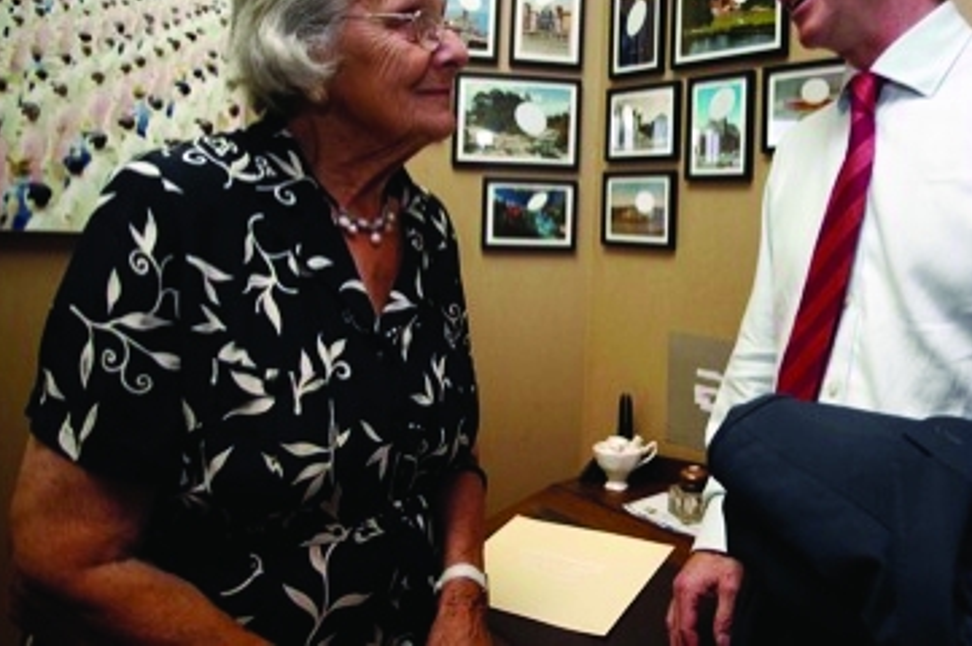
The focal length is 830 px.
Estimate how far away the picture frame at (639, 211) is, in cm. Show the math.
Endpoints: (639, 173), (639, 247)
Actual size ≈ 20.4 cm
Apparent size = 247 − 173 = 74 px
Depth = focal length × actual size / apparent size = 830 × 20.4 / 74 = 228.8 cm
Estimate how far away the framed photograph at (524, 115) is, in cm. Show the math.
Endpoints: (456, 121), (578, 121)
Actual size ≈ 34.9 cm
Apparent size = 578 − 456 = 122 px
Depth = focal length × actual size / apparent size = 830 × 34.9 / 122 = 237.4 cm
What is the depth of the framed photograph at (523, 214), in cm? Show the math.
Endpoints: (482, 214), (576, 214)
Actual size ≈ 26.8 cm
Apparent size = 576 − 482 = 94 px
Depth = focal length × actual size / apparent size = 830 × 26.8 / 94 = 236.6 cm
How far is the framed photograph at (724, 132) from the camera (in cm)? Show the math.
Endpoints: (722, 74), (717, 180)
Actual size ≈ 26.3 cm
Apparent size = √((722 − 717)² + (180 − 74)²) = 106 px
Depth = focal length × actual size / apparent size = 830 × 26.3 / 106 = 205.9 cm
